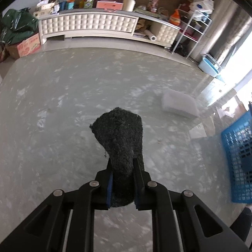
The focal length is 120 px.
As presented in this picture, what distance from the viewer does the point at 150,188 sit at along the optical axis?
70 mm

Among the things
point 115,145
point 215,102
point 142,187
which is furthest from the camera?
point 215,102

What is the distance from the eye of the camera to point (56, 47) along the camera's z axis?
0.826 meters

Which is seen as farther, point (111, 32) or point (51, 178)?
point (111, 32)

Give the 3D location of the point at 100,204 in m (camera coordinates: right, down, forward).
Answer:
(-0.015, 0.047, 0.059)

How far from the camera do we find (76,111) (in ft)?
0.574

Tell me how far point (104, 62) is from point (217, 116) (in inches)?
13.47

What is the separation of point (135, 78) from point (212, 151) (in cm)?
23.5

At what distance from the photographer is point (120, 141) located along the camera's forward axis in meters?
0.108

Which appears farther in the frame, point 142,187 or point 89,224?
point 142,187

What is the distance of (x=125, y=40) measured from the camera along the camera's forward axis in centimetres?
111.3

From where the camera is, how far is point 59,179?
127mm

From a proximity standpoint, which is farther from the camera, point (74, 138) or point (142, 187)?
point (74, 138)

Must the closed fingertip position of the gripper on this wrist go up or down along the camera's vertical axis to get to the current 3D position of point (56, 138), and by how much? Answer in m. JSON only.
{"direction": "up", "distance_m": 0.022}

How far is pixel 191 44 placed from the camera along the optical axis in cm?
120.1

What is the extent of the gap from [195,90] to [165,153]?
234 millimetres

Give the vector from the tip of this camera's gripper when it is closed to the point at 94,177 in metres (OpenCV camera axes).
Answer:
(-0.037, 0.027, 0.011)

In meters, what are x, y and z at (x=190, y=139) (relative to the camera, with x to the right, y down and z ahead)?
(0.125, 0.025, 0.206)

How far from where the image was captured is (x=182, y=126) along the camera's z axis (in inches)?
8.47

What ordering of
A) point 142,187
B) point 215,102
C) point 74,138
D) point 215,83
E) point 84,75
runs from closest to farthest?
point 142,187 → point 74,138 → point 84,75 → point 215,102 → point 215,83

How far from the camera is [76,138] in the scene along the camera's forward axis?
15.6 centimetres

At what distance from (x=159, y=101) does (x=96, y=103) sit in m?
0.121

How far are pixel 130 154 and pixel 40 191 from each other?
13.3 cm

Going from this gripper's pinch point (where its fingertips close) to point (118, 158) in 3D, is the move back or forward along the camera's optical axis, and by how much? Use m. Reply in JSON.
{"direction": "back", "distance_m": 0.028}

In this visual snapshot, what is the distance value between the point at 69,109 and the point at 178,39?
63.97 inches

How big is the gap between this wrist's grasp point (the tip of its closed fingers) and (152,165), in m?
0.060

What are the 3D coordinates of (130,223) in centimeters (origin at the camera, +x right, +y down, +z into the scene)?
(0.7, 13.1, 12.1)
